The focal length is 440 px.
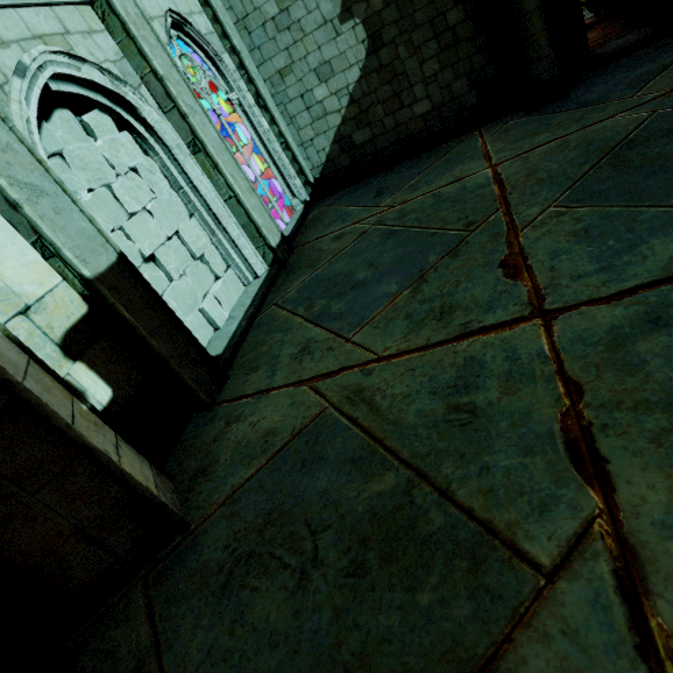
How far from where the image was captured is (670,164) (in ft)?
14.9

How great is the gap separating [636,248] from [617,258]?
18 centimetres

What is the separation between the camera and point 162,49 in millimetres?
6365

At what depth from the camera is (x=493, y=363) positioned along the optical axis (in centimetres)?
369

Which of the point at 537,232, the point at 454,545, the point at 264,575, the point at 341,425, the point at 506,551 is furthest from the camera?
the point at 537,232

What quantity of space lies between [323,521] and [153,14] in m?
7.97

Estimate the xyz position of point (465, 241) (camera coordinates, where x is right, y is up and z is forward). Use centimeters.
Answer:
(165, 121, 545)

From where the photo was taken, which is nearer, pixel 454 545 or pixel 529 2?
pixel 454 545

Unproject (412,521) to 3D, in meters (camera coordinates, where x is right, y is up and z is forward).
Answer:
(0.51, -1.23, 3.01)

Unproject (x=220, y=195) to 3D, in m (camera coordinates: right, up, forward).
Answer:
(-1.96, 2.39, 7.26)

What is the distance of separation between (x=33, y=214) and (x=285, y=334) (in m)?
3.05

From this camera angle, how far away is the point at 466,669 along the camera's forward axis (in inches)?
89.5

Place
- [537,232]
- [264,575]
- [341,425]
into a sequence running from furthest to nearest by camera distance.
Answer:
[537,232], [341,425], [264,575]

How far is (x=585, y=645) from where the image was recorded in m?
2.11

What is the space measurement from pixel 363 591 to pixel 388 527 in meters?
0.42

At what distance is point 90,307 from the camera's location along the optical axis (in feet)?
15.2

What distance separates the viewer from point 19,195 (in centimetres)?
394

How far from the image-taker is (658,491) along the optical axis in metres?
2.41

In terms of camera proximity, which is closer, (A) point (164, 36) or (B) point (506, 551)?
(B) point (506, 551)

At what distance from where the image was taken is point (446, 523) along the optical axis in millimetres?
2874

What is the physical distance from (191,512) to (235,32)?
29.9 feet

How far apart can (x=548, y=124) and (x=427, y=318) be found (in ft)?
16.0

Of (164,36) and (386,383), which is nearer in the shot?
(386,383)
